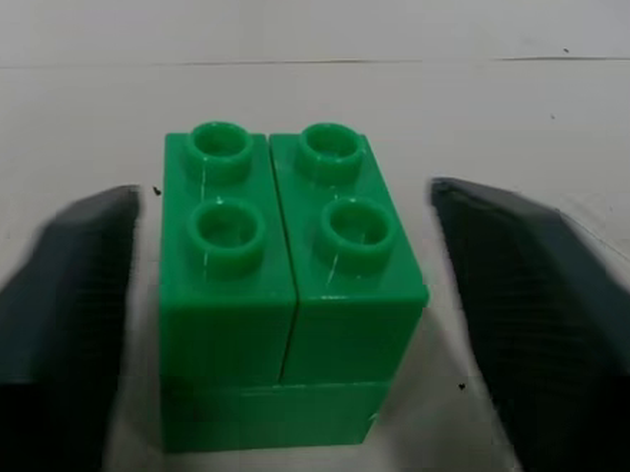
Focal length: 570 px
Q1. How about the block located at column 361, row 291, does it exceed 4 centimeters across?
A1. no

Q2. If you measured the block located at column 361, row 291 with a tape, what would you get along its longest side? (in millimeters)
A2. 39 millimeters, roughly.

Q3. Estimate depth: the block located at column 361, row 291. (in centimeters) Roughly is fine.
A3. It's roughly 7 centimeters from the lens.

